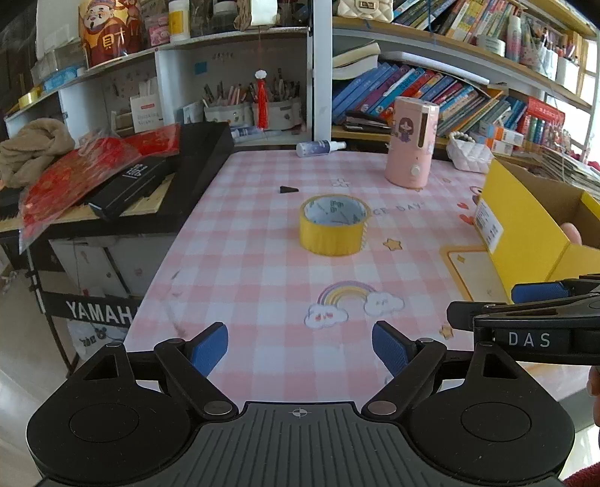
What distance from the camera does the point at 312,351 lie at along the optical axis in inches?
9.32

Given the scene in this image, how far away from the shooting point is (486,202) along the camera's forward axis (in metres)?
0.348

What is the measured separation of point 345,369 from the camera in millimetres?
222

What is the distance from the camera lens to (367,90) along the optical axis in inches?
23.69

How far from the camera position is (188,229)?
0.381m

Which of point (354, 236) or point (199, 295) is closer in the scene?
point (199, 295)

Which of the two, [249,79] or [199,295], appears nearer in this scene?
[199,295]

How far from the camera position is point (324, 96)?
547 millimetres

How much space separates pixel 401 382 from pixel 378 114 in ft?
2.369

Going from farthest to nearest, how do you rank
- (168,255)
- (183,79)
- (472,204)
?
1. (183,79)
2. (472,204)
3. (168,255)

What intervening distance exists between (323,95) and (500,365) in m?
0.618

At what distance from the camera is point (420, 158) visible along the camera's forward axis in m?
0.439

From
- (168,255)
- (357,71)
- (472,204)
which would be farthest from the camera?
(357,71)

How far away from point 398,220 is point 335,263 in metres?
0.140

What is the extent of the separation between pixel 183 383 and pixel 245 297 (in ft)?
0.714

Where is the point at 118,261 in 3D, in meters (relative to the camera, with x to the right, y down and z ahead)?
(-0.728, 0.009, 0.947)

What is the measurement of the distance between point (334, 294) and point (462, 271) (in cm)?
17.2

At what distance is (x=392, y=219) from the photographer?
0.398m

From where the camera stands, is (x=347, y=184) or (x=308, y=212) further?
(x=347, y=184)

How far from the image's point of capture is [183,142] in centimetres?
53.8

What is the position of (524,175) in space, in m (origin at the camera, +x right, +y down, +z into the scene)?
(0.348, -0.131, 0.322)

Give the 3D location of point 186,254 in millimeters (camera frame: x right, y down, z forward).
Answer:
(-146, -5, 337)

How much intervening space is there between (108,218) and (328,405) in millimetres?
462
